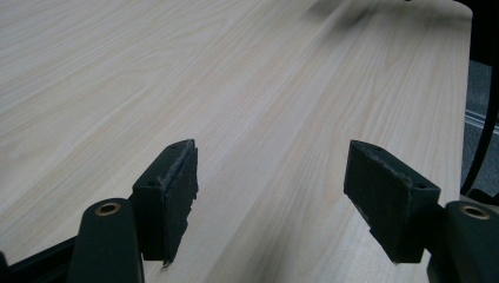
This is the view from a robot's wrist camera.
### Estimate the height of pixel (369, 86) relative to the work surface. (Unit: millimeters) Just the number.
0

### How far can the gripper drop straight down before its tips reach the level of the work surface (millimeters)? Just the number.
45

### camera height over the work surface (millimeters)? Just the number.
139

